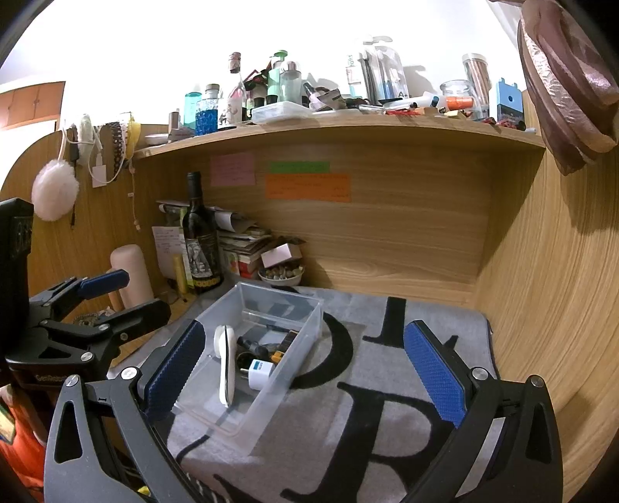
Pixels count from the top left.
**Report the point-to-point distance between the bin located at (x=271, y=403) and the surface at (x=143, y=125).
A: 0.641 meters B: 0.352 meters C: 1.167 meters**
A

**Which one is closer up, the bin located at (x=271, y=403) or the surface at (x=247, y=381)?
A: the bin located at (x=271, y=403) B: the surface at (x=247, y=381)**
A

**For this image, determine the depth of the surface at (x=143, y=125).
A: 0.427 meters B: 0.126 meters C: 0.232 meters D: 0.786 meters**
A

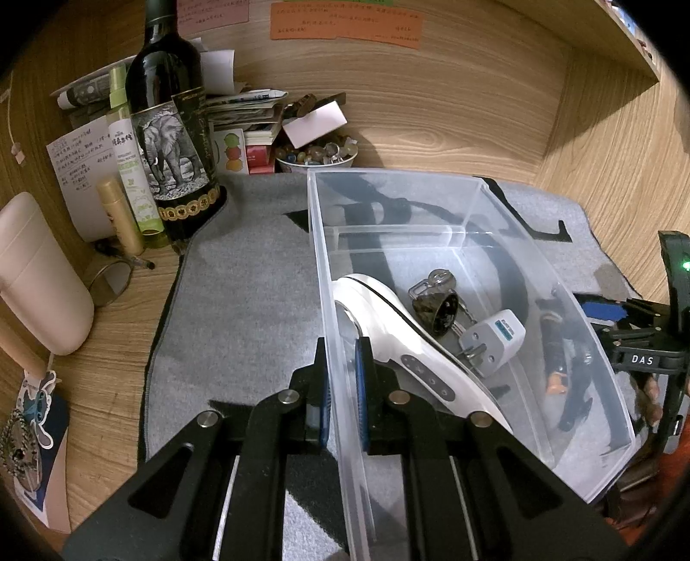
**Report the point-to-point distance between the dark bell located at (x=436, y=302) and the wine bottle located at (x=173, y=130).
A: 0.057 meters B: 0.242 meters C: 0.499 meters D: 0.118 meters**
B

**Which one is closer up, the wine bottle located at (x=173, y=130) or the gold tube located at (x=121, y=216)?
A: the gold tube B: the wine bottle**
B

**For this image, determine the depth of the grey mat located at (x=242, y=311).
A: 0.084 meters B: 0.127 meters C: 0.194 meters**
C

